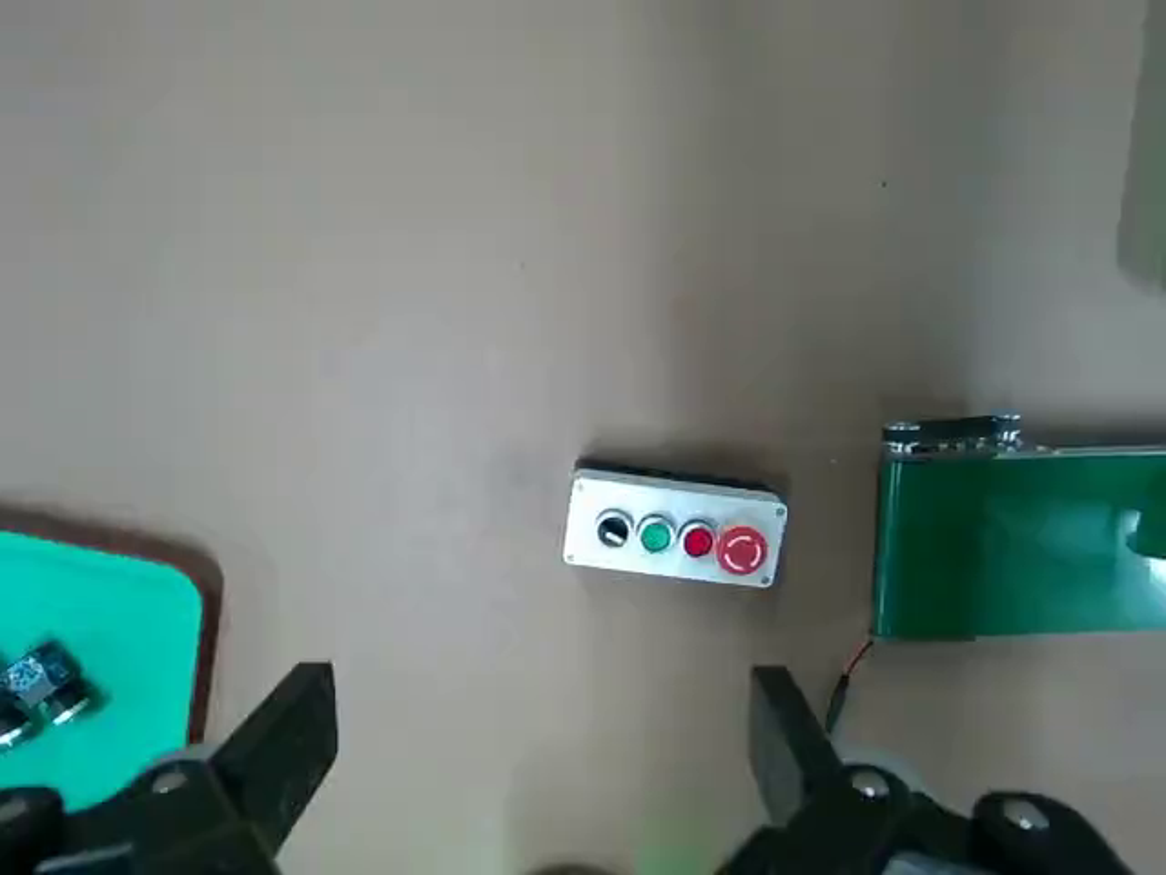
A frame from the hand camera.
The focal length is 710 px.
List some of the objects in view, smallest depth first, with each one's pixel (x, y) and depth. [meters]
silver button control box: [662, 525], 0.550 m
small black metal part: [46, 680], 0.622 m
green tray: [133, 626], 0.634 m

